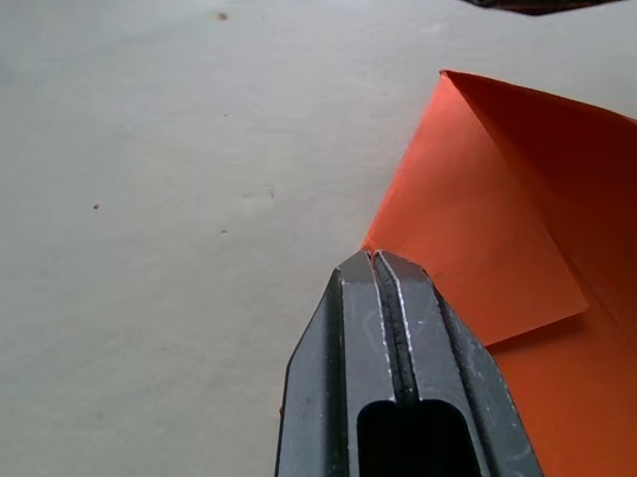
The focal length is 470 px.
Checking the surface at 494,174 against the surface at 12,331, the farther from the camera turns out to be the surface at 494,174.
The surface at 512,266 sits 4.1 inches from the camera.
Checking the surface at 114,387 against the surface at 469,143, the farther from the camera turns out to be the surface at 469,143.
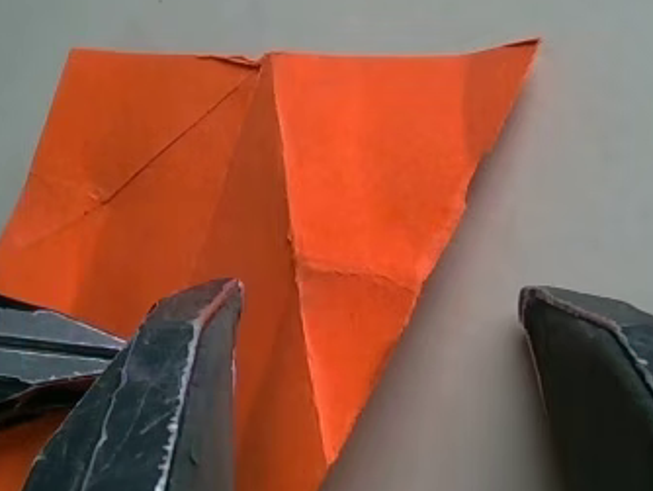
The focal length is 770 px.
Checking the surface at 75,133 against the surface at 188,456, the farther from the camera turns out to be the surface at 75,133.
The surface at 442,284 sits 4.7 inches from the camera.
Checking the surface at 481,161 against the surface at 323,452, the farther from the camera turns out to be the surface at 481,161.
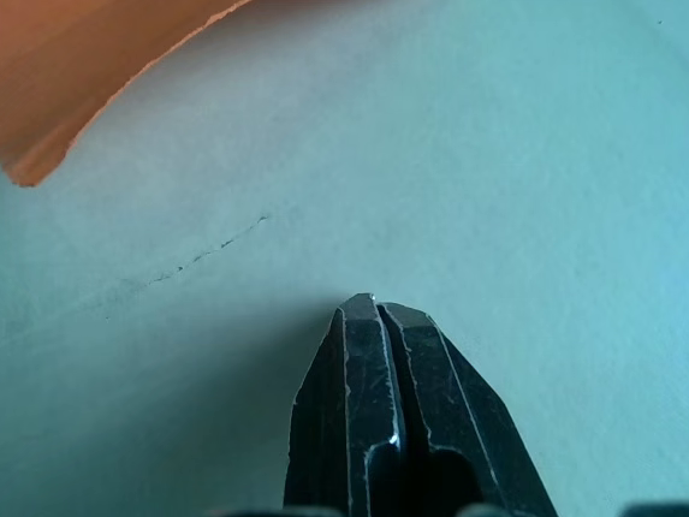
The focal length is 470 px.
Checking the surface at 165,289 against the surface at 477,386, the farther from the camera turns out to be the surface at 165,289.
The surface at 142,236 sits 4.5 inches from the camera.
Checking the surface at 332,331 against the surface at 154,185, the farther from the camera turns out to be the surface at 154,185.
